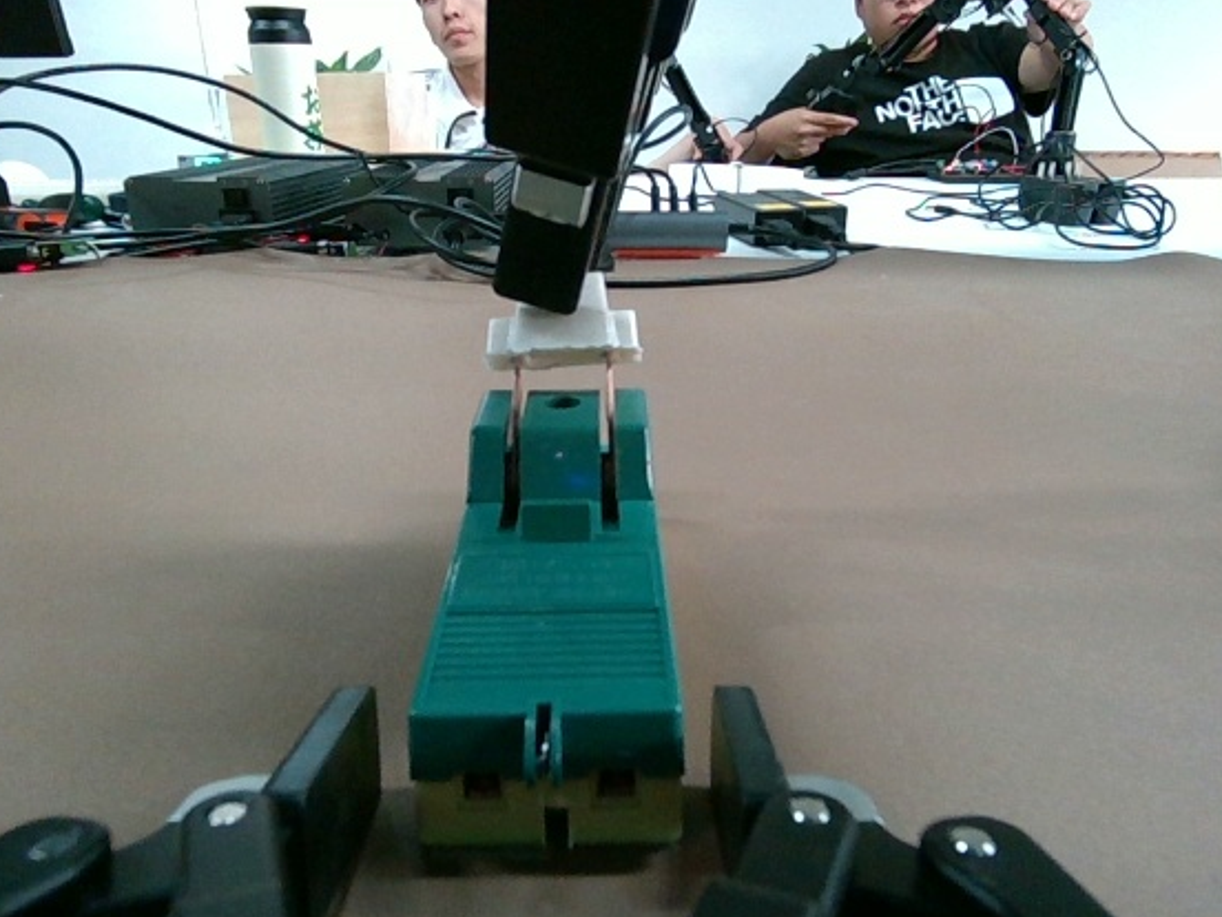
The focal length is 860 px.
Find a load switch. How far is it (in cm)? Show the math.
Location: (552, 650)
Edge pixels: (435, 622), (669, 618)
Span in pixels = √((669 - 435)² + (622 - 618)²) = 234 px
Actual span ≈ 4.2 cm
Depth = focal length × actual span / span in pixels = 860 × 4.2 / 234 = 15.4 cm
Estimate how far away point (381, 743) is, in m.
0.167
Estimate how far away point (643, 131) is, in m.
0.182
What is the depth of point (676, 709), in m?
0.133
